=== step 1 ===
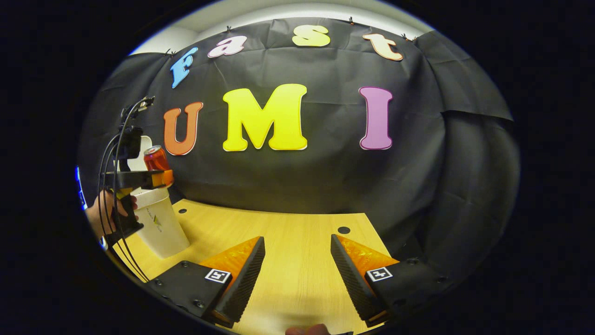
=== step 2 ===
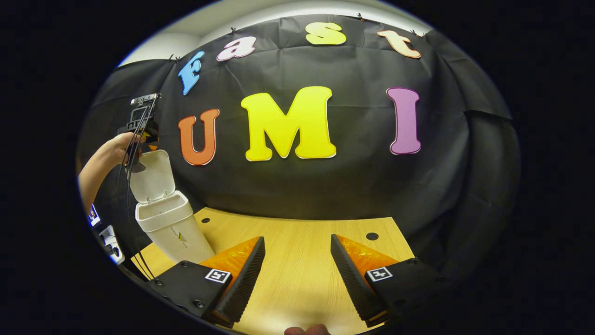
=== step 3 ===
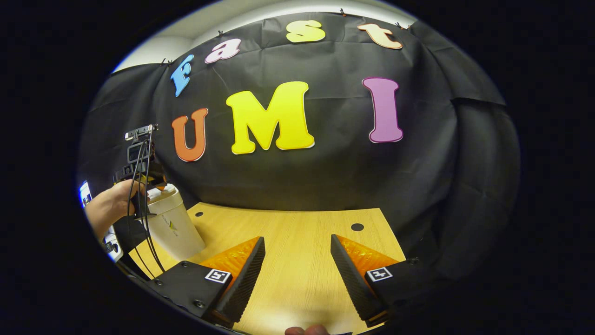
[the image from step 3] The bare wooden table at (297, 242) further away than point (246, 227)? No.
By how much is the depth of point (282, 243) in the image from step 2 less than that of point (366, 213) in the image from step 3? 0.081 m.
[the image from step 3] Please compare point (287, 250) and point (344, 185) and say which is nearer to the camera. Point (287, 250).
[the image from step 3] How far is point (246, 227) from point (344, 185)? 0.478 m.
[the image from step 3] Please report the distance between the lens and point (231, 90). 0.528 m.
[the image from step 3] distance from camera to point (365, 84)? 0.425 m.
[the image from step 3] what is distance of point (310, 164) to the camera 0.564 m.
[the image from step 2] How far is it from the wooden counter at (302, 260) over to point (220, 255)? 0.433 m.
